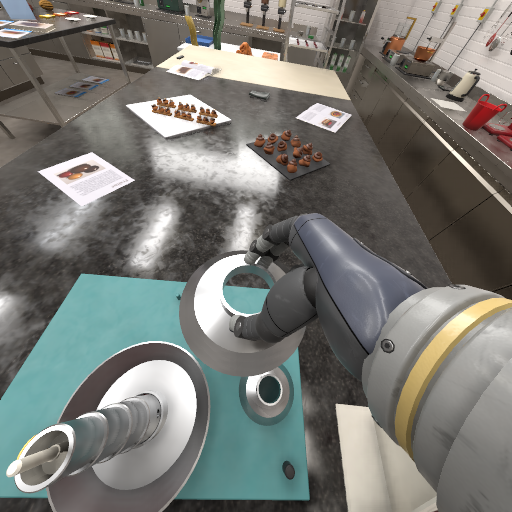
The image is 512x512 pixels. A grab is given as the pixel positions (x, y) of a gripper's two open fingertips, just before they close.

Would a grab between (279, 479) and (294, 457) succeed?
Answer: Yes

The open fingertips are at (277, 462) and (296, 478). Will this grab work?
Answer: Yes

